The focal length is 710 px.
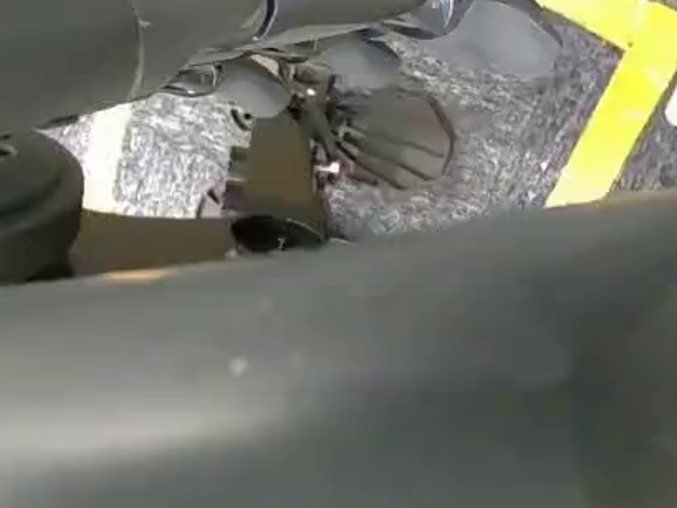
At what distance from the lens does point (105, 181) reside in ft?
2.473

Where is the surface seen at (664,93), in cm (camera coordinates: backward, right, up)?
(-52.8, 24.8, 12.2)

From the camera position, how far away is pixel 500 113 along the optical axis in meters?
0.581

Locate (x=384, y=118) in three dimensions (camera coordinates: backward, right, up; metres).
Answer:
(-0.604, 0.040, 0.116)

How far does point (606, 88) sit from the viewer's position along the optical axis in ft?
1.786

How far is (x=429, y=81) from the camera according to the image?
23.17 inches

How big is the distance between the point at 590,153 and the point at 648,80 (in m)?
0.070

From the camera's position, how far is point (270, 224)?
0.335 meters

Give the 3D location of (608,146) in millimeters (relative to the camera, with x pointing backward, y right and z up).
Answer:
(-558, 215, 86)

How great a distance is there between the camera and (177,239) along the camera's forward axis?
29.2 cm

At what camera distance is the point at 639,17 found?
1.698ft

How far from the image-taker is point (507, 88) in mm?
572

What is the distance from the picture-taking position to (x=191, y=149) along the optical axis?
2.337 feet
